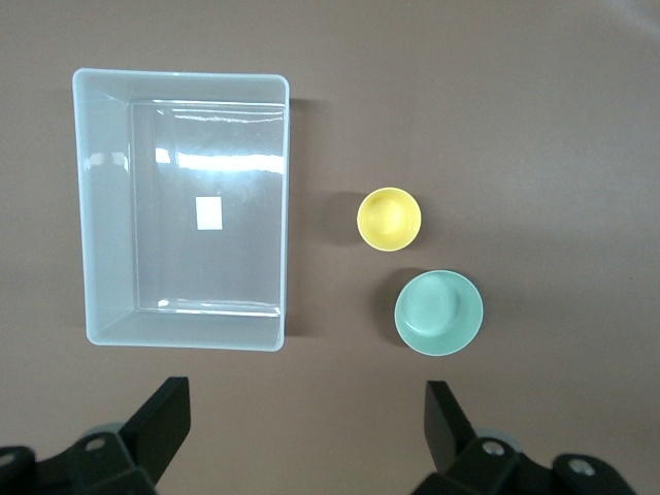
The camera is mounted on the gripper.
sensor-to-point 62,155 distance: 54.8 cm
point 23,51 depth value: 52.8 cm
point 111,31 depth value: 52.5 cm
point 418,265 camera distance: 57.4 cm
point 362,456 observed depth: 61.4 cm
